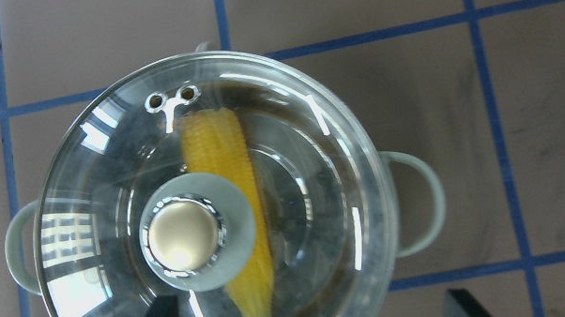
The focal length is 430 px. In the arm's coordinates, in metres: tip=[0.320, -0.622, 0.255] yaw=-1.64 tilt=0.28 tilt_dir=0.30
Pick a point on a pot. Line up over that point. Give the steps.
Pot: at (218, 183)
Going straight down, the gripper lands at: (316, 253)
Offset right in the image ≈ -0.055 m
Offset up in the image ≈ 0.050 m
Image right, in the arm's axes = (cos(yaw), sin(yaw)) = (cos(-1.64), sin(-1.64)) = (-0.069, -0.998)
Image up, in the arm's axes = (-sin(yaw), cos(yaw)) = (0.998, -0.069)
Move = offset right × image right + offset up × image up = -0.055 × (-0.069, -0.998) + 0.050 × (0.998, -0.069) = (0.054, 0.051) m
Goal = tip + move = (0.320, -0.622) + (0.054, 0.051) = (0.374, -0.571) m
Distance to move = √(0.054² + 0.051²) = 0.074 m
Lined up already (within 0.02 m)? 0.074 ≥ 0.02, so no
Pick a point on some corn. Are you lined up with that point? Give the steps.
Corn: at (213, 143)
Going straight down, the gripper lands at: (316, 253)
Offset right in the image ≈ -0.074 m
Offset up in the image ≈ 0.085 m
Image right, in the arm's axes = (cos(yaw), sin(yaw)) = (cos(-1.64), sin(-1.64)) = (-0.069, -0.998)
Image up, in the arm's axes = (-sin(yaw), cos(yaw)) = (0.998, -0.069)
Move = offset right × image right + offset up × image up = -0.074 × (-0.069, -0.998) + 0.085 × (0.998, -0.069) = (0.090, 0.068) m
Goal = tip + move = (0.320, -0.622) + (0.090, 0.068) = (0.410, -0.554) m
Distance to move = √(0.090² + 0.068²) = 0.113 m
Lined up (within 0.02 m)? 0.113 ≥ 0.02, so no
